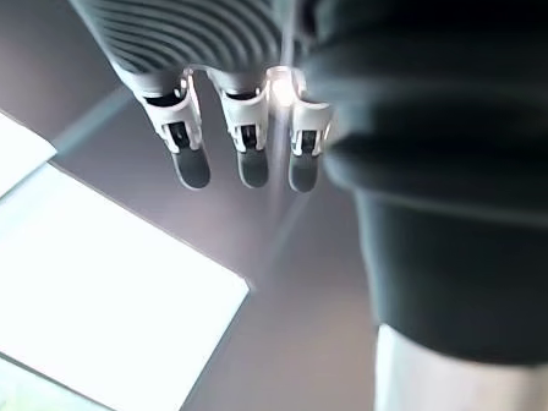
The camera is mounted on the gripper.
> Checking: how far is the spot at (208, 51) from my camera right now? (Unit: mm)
It's roughly 92 millimeters from the lens.
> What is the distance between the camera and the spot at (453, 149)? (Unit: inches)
2.5 inches, roughly.
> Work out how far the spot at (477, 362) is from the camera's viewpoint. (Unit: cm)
It's roughly 7.9 centimeters from the lens.
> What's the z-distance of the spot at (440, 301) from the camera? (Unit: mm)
Close to 77 millimeters.
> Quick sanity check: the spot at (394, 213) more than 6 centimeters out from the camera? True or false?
true
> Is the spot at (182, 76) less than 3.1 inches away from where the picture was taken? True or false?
false
